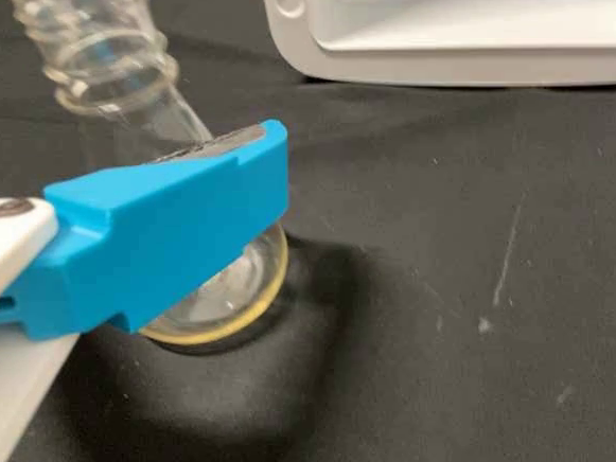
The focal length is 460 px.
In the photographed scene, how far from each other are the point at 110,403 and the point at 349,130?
0.203m

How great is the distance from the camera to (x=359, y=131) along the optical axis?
0.967 ft

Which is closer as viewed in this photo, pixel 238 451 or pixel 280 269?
pixel 238 451

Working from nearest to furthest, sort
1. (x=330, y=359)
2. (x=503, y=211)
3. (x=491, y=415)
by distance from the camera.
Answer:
(x=491, y=415)
(x=330, y=359)
(x=503, y=211)

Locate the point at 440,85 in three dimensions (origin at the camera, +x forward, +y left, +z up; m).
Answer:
(0.312, -0.088, 0.098)

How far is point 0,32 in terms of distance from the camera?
19.98 inches

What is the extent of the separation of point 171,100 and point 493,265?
15.5 cm

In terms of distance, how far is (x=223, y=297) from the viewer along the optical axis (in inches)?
7.90

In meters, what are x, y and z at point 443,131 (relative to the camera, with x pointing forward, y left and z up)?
(0.283, -0.082, 0.060)

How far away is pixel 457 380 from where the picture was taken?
17.9cm

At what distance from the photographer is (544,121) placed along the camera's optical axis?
0.277 metres

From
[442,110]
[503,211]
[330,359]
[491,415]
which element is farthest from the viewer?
[442,110]

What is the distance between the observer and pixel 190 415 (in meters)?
0.182

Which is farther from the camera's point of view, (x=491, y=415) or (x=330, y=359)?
(x=330, y=359)

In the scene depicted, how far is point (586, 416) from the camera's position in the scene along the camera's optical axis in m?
0.165

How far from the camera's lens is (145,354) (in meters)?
0.204

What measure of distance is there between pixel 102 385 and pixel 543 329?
0.602 feet

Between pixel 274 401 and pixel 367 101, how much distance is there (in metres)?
0.212

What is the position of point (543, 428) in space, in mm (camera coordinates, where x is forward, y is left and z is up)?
(164, -81, -68)

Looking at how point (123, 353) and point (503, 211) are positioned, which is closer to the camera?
point (123, 353)

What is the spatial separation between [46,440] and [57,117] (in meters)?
0.268

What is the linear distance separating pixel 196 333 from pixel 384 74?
21.6 centimetres

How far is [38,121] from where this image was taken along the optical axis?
36.4 centimetres
